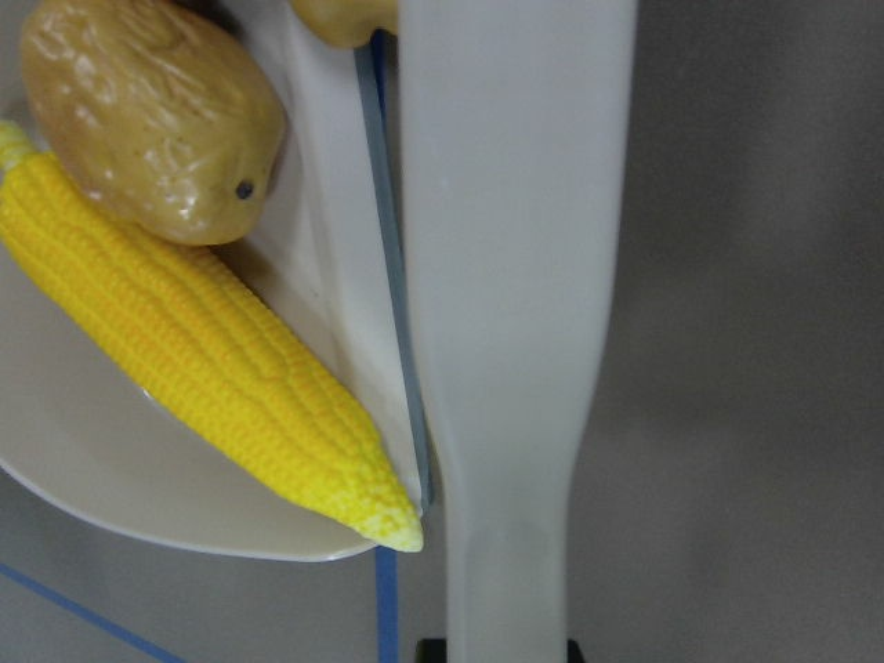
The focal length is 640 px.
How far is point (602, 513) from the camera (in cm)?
20.1
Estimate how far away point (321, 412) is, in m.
0.204
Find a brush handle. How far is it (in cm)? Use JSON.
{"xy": [514, 89], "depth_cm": 8.8}
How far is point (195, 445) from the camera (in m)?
0.255
